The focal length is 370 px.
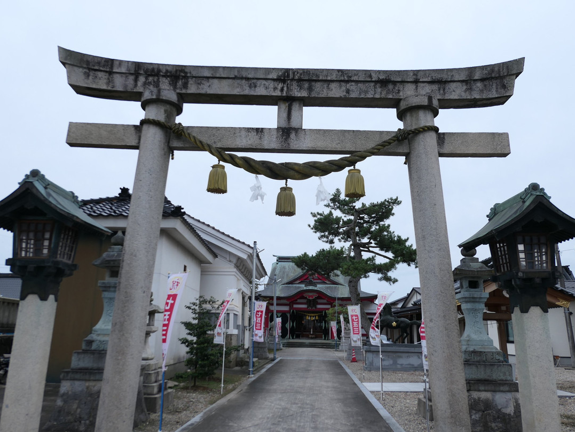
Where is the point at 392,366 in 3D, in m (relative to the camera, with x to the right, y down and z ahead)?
(4.90, 7.04, 17.50)

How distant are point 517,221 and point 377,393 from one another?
28.7 ft

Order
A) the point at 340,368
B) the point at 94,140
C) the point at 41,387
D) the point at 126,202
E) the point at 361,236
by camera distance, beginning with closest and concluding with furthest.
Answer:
the point at 41,387
the point at 94,140
the point at 126,202
the point at 340,368
the point at 361,236

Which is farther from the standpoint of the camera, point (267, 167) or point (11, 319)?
point (11, 319)

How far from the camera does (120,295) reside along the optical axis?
4.39 m

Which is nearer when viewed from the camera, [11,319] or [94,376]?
[94,376]

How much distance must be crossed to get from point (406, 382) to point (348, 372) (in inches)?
129

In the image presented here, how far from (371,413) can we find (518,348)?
5.29m

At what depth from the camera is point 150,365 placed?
836cm

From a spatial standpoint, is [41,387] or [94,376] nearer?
[41,387]

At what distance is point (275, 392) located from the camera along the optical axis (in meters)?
11.4

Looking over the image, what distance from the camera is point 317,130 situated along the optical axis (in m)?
5.16

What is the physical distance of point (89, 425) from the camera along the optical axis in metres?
6.65

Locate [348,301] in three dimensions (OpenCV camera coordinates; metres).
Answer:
(6.34, 8.86, 38.87)

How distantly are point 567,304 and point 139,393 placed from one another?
62.0 feet

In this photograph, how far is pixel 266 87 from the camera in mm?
5238

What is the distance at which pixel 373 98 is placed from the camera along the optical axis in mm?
5226

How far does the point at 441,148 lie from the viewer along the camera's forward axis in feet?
16.9

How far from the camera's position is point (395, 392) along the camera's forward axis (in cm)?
1165

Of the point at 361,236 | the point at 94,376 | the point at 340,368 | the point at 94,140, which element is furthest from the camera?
the point at 361,236

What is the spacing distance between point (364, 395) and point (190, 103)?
31.8 ft

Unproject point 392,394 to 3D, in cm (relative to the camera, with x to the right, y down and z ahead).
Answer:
(316, 536, 1120)

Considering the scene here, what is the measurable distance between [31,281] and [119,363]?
4.49 ft
